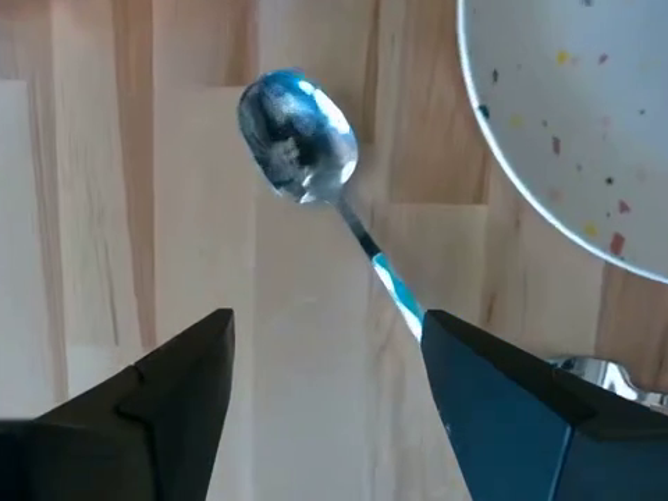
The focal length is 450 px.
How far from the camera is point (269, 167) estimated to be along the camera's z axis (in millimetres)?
172

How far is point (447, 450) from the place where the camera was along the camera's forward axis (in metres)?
0.189

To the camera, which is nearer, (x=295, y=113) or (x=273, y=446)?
(x=295, y=113)

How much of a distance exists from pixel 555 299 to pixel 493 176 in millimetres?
53

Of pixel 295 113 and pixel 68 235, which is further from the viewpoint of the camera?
pixel 68 235

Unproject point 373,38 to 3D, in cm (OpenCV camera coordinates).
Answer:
(1.4, -7.9, 17.0)

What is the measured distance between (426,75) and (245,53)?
6.9 cm

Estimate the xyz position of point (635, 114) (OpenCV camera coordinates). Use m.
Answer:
(0.107, -0.048, 0.169)

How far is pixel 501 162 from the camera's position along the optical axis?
16.6 cm

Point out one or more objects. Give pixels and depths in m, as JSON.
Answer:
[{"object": "silver spoon", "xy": [297, 132], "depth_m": 0.165}]

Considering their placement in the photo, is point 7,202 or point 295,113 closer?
point 295,113

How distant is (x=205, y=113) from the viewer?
0.176m

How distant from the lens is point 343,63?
0.171m

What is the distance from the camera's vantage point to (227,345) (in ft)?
0.302

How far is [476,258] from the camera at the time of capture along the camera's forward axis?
178 millimetres

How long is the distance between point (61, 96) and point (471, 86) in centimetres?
16.1

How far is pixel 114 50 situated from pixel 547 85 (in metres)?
0.166

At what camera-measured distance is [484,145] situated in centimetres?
17.3
